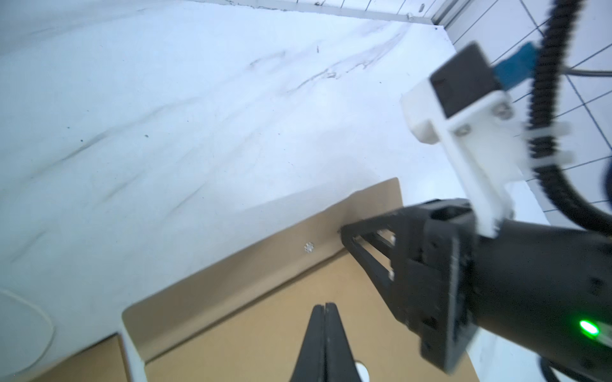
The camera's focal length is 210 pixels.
Let me know the depth of the point at x=558, y=33. (in centimetres) No need to be exact. Leave out the unit.
=> 7
Please identify which of the point at x=225, y=232 and the point at x=380, y=48 is nearest the camera.
=> point at x=225, y=232
am i right that the point at x=80, y=53 is further from camera than the point at x=327, y=18
Reply YES or NO.
=> NO
